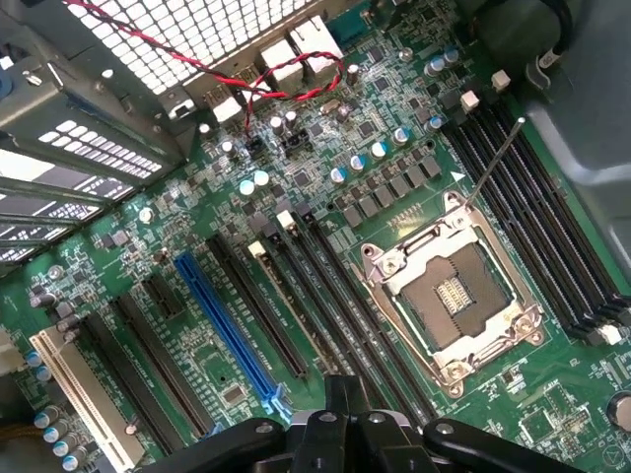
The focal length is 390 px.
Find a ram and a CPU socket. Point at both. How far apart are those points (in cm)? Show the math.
Ram: pixel (296, 306), depth ≈ 21.5 cm
CPU socket: pixel (454, 295), depth ≈ 22.1 cm
Offset across the image ≈ 9.0 cm
Depth offset = 22.1 - 21.5 = 0.6 cm
Straight-line distance = √(offset across the image² + depth offset²) = √(9.0² + 0.6²) = 9.0 cm
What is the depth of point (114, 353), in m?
0.208
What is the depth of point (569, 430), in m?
0.225
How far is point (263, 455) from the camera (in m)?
0.087
